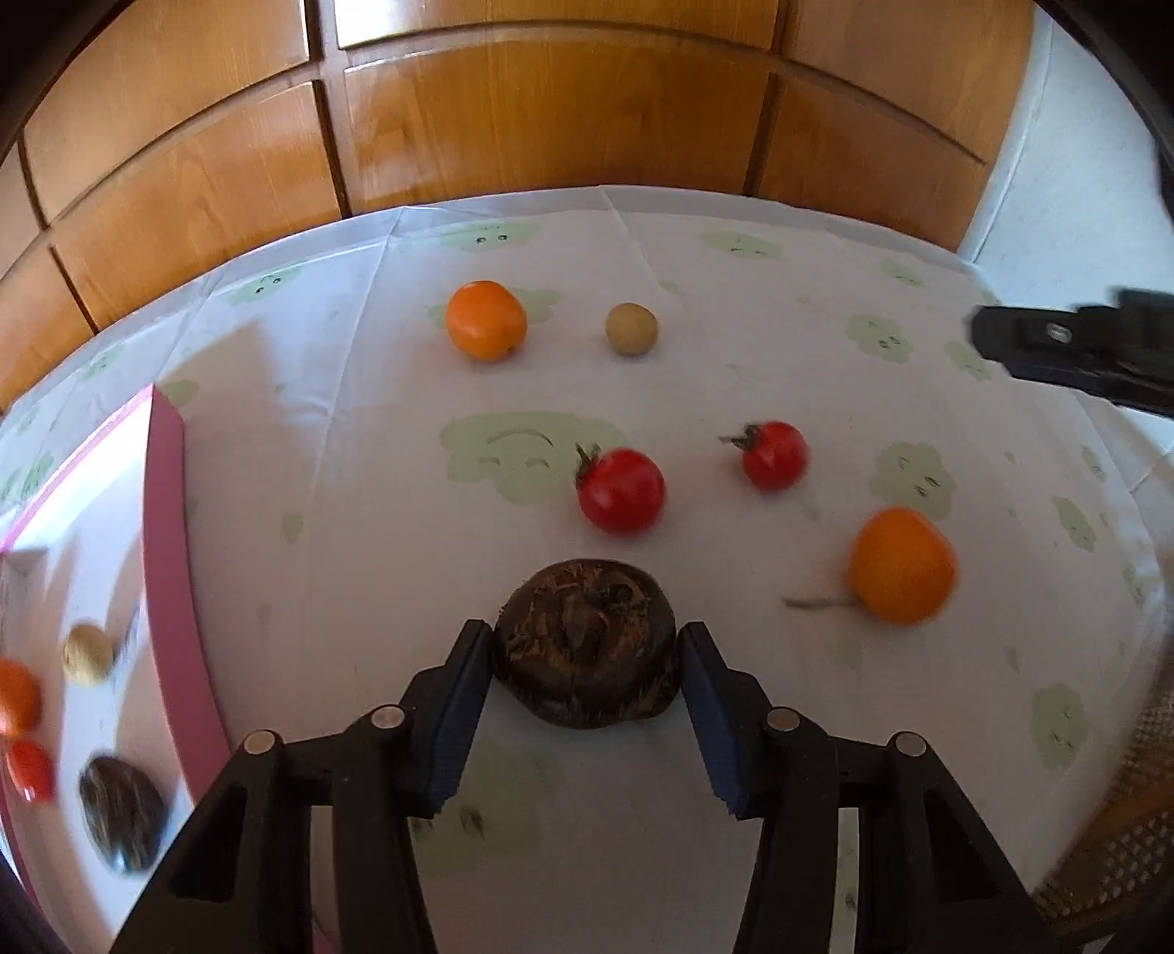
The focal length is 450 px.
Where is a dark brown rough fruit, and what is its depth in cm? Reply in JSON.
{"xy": [588, 661], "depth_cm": 10.2}
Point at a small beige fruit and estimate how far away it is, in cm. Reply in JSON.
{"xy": [632, 329], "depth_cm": 18.9}
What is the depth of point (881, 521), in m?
0.128
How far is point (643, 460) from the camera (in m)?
0.143
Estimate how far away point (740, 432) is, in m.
0.180
